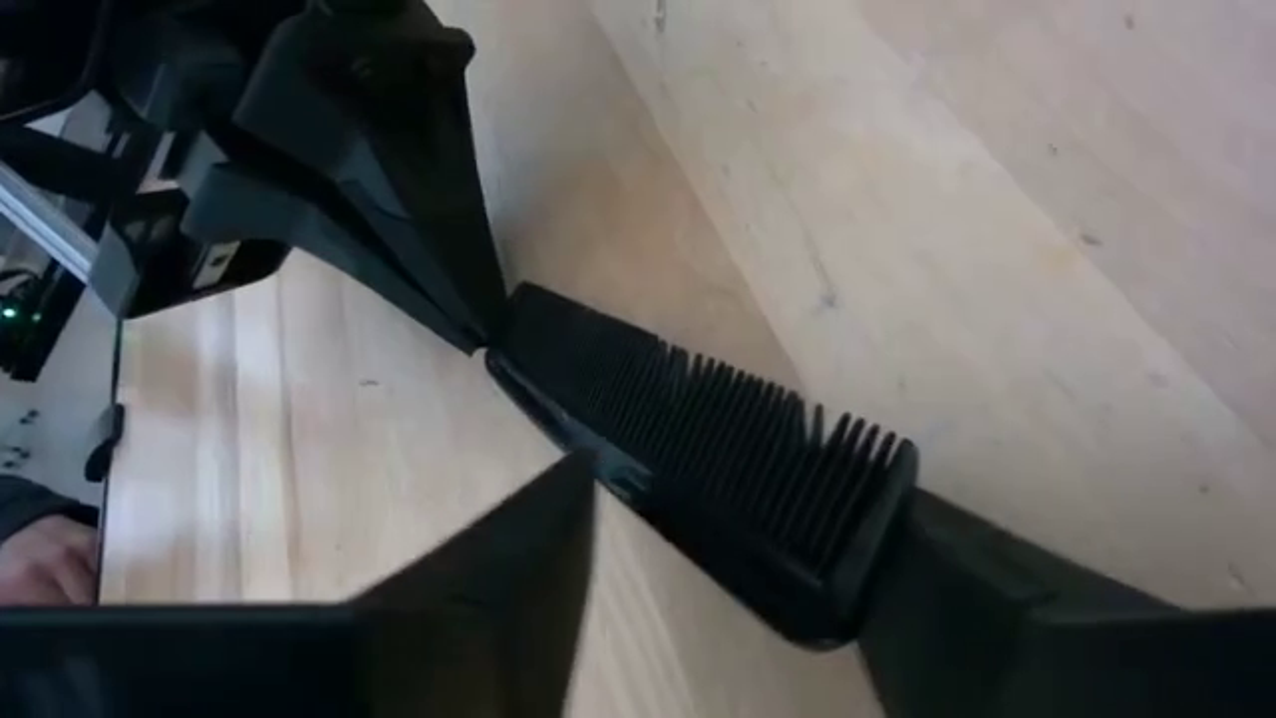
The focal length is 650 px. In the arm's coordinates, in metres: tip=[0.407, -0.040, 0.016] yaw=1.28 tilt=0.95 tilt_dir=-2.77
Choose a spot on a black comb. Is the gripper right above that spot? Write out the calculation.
Black comb: at (772, 495)
Spot straight below the gripper: (702, 474)
Gap right in the picture: about 0.014 m
Gap up in the picture: about -0.005 m
Picture right, in the arm's axes = (cos(yaw), sin(yaw)) = (cos(1.28), sin(1.28)) = (0.287, 0.958)
Picture up, in the arm's axes = (-sin(yaw), cos(yaw)) = (-0.958, 0.287)
Move = gap right * picture right + gap up * picture up = 0.014 * (0.287, 0.958) + (-0.005) * (-0.958, 0.287) = (0.009, 0.012) m
Target = tip + move = (0.407, -0.040) + (0.009, 0.012) = (0.416, -0.028) m
Length of the move = sqrt(0.009^2 + 0.012^2) = 0.015 m
Lined up (within 0.02 m)? 0.015 < 0.02, so yes
